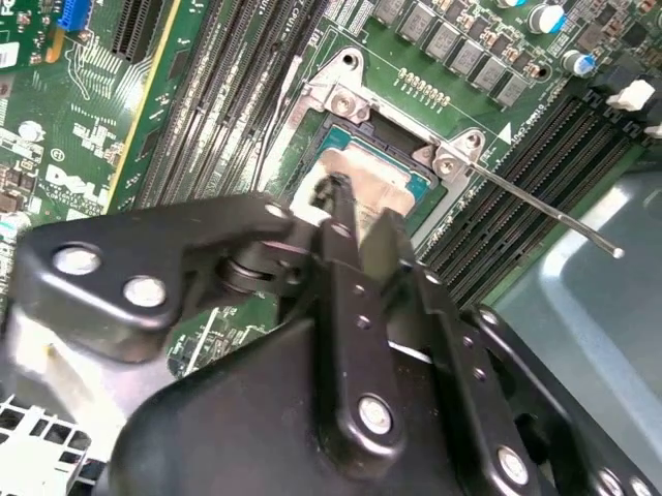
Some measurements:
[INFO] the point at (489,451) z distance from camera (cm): 6.8
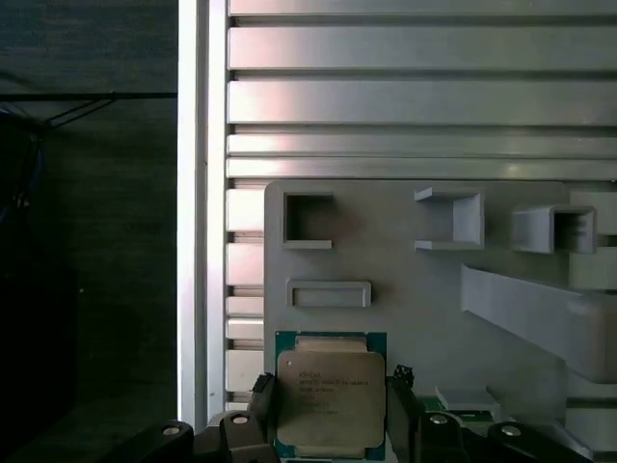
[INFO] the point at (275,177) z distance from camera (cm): 28.3
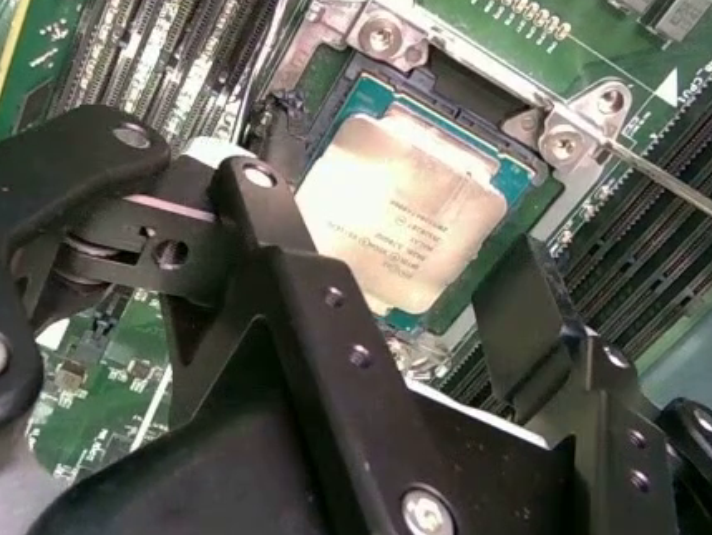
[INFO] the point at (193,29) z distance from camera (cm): 13.2
